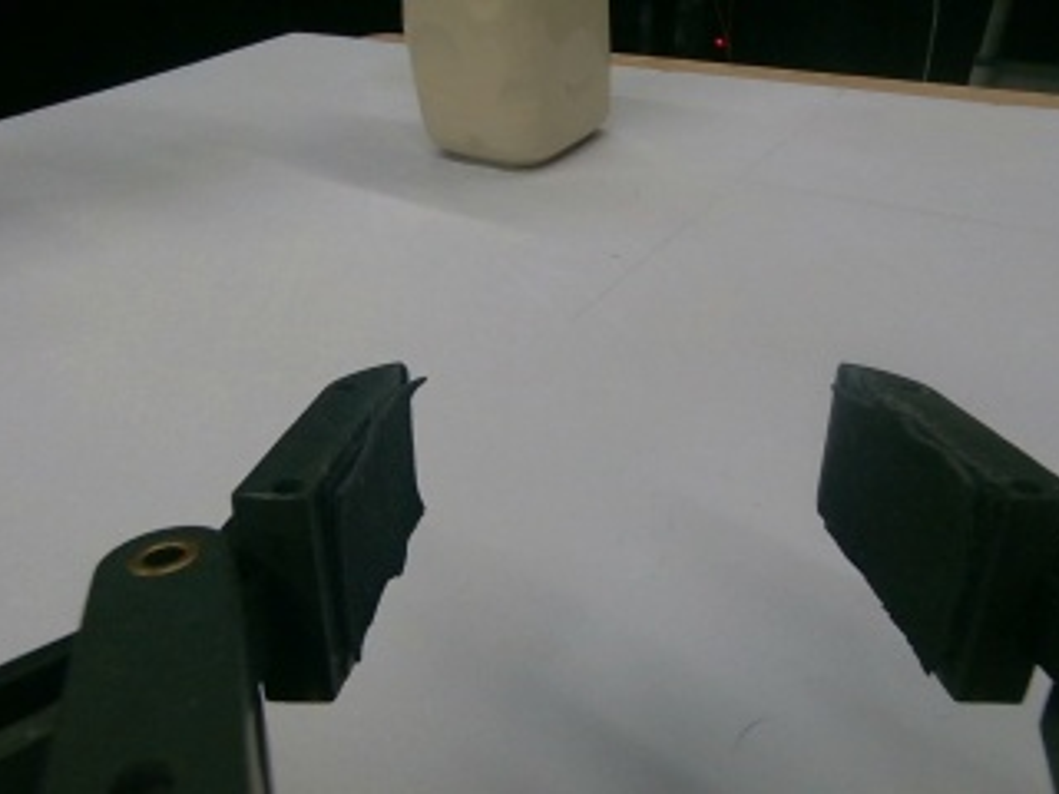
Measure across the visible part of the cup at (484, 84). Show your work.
Real size ≈ 9.4 cm
Edges: (415, 84), (607, 84)
Size in the image = 607 − 415 = 192 px
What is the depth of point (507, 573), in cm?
16.3
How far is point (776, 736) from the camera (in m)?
0.13
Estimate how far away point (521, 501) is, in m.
0.18
